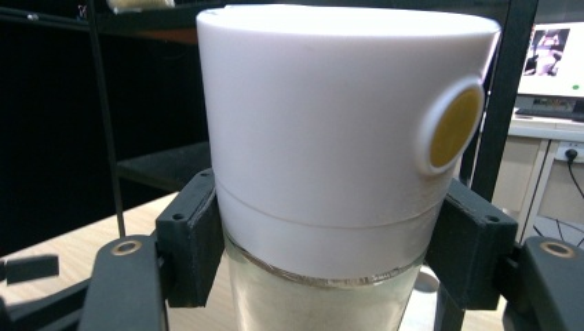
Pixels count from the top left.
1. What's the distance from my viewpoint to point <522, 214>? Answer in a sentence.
The distance from the camera to point <522, 214> comes out to 119.0 centimeters.
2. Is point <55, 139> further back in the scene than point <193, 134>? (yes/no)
No.
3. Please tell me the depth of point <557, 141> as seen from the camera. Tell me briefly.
In camera coordinates, point <557, 141> has a depth of 108.7 centimeters.
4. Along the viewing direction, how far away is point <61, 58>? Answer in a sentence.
From the viewpoint of this photo, point <61, 58> is 99.2 centimeters away.
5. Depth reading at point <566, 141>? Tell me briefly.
The camera depth at point <566, 141> is 108.0 centimeters.
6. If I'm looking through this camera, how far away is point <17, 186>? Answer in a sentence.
From where the picture was taken, point <17, 186> is about 93.8 centimeters away.
